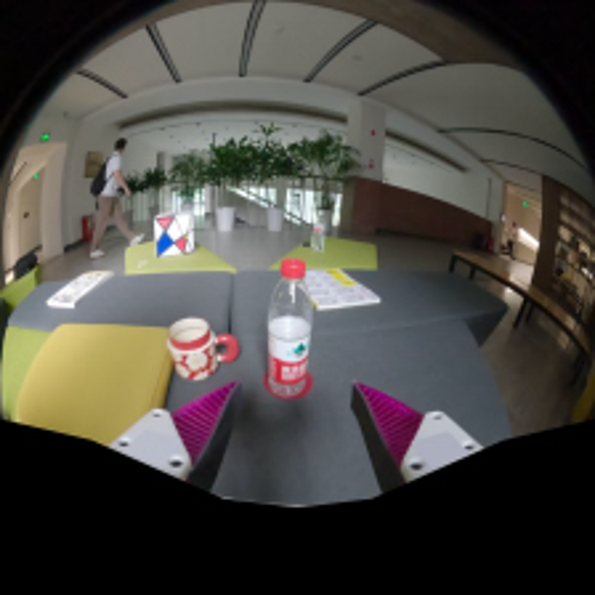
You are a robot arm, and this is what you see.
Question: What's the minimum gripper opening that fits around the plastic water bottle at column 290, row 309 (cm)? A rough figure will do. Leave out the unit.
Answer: 6

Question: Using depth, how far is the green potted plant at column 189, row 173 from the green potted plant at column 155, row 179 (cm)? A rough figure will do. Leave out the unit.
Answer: 102

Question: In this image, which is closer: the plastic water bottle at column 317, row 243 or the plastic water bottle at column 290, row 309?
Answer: plastic water bottle at column 290, row 309

